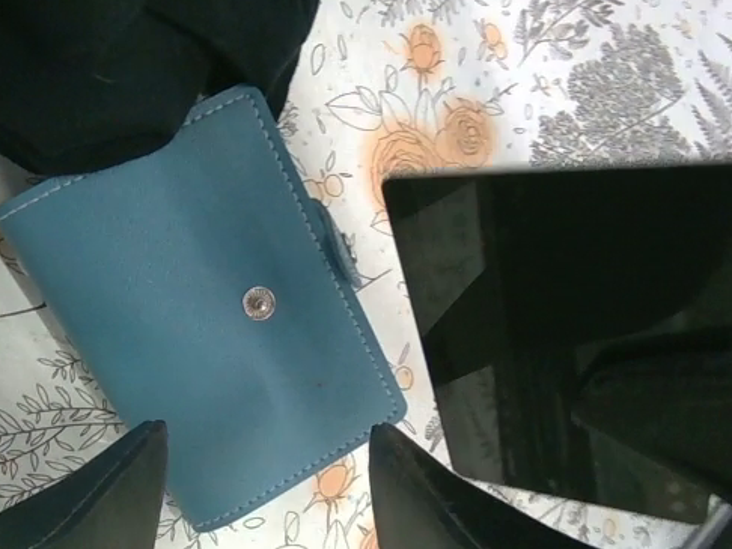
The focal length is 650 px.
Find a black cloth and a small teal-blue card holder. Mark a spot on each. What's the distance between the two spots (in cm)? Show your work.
Black cloth: pixel (56, 75), depth ~ 12.4 cm
Small teal-blue card holder: pixel (175, 245), depth ~ 16.5 cm
Difference across the image ~ 3.1 cm
Depth difference = 16.5 - 12.4 = 4.1 cm
Total distance = sqrt(difference across the image**2 + depth difference**2) = sqrt(3.1**2 + 4.1**2) = 5.1 cm
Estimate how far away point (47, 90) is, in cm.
12.4
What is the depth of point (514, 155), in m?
0.286
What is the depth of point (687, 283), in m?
0.098
